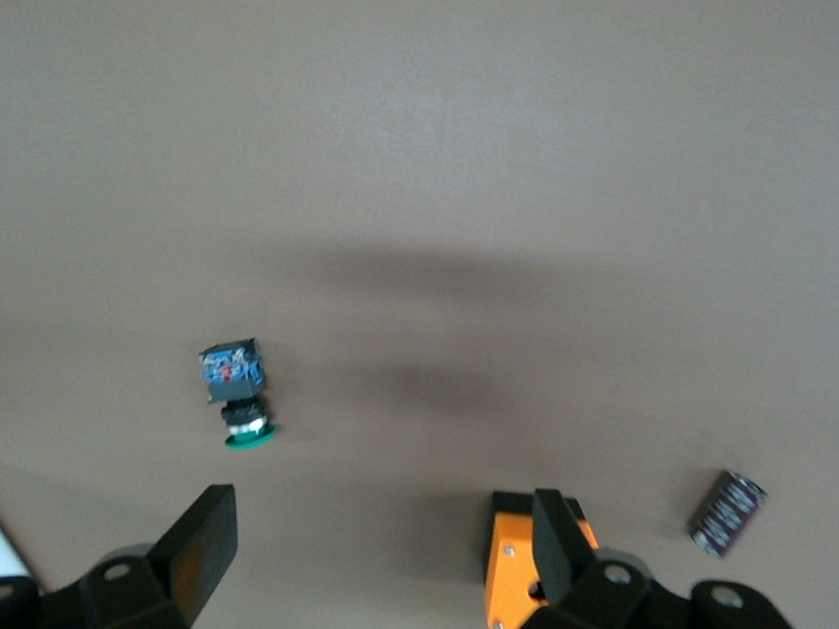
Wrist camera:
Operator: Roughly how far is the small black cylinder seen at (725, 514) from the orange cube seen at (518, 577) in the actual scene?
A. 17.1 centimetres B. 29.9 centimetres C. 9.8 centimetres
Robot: A.
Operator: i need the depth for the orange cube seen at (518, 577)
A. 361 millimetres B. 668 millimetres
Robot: A.
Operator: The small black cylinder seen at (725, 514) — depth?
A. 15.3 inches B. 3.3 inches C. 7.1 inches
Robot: A.
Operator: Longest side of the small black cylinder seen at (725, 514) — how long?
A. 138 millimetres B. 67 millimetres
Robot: B.
